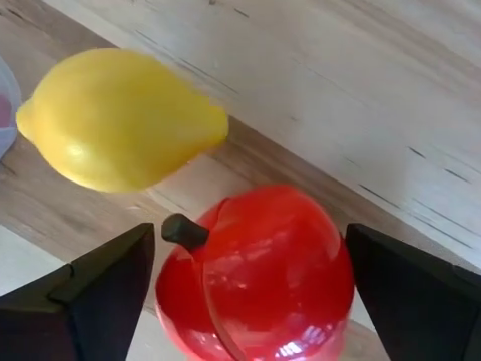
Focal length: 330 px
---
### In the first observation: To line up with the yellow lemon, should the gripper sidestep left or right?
Left.

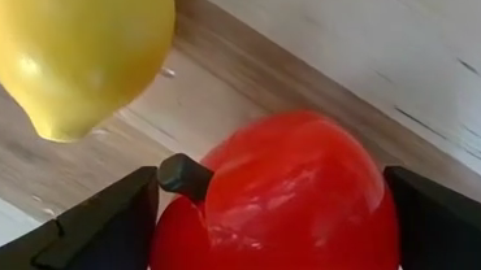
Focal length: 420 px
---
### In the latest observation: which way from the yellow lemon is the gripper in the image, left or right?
Right.

